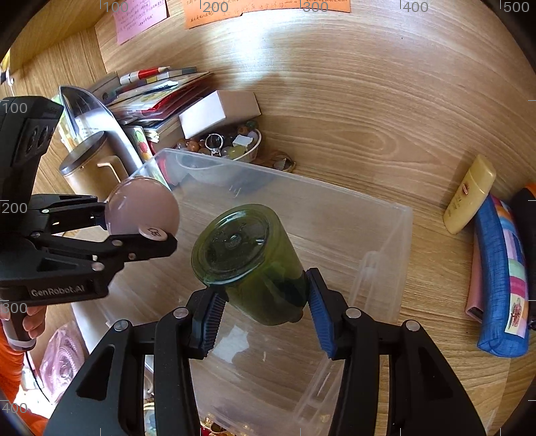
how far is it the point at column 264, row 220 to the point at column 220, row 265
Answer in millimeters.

~28mm

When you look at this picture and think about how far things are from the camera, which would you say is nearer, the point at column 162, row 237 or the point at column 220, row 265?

the point at column 220, row 265

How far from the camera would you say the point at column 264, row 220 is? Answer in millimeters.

~95mm

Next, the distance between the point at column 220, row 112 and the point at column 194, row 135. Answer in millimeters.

~50mm

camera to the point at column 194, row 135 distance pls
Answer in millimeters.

~218mm

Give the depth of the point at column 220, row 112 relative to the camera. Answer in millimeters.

~186mm

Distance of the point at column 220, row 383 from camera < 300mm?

yes

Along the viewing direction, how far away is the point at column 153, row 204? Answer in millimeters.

~132mm

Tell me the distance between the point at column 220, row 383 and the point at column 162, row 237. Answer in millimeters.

~123mm

